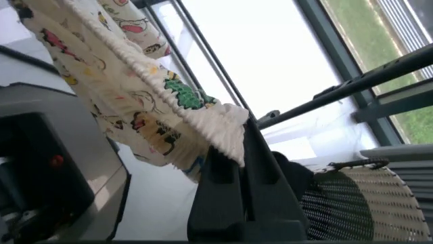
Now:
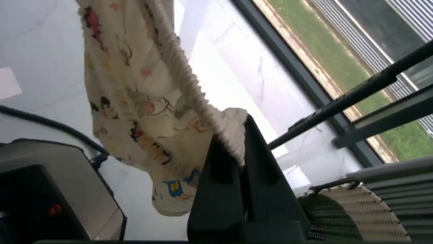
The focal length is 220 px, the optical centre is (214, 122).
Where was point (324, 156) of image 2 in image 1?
[340, 129]
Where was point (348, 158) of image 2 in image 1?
[366, 134]
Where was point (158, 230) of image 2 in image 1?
[162, 188]
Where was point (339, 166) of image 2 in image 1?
[355, 141]
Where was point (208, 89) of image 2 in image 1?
[224, 46]
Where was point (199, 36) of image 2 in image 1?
out of view
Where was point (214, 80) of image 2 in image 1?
[232, 36]
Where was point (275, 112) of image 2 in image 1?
[294, 78]
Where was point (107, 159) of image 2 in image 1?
hidden
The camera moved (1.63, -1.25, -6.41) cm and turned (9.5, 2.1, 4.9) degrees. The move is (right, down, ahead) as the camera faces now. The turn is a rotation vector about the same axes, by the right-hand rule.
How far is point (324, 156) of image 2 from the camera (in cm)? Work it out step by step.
Match in image 1: (340, 129)
Lens distortion: small
Without the rotation = (340, 129) rotated by (-9.5, -2.1, -4.9) degrees = (333, 155)
Shift in x = 333 − 324 = 9 px, too small to triangulate
Depth ≈ 115.5 cm
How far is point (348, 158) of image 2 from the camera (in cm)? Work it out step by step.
Match in image 1: (366, 134)
Lens distortion: small
Without the rotation = (366, 134) rotated by (-9.5, -2.1, -4.9) degrees = (359, 158)
Shift in x = 359 − 348 = 11 px
Pixels from centre = 359 − 214 = 145 px
Depth = (focal length × move right − pixels from centre × move ahead) / shift = (220 × 1.63 − 145 × (-6.41)) / 11 = (358.6 − (-929.45)) / 11 = 1288.05 / 11 = 117.1 cm
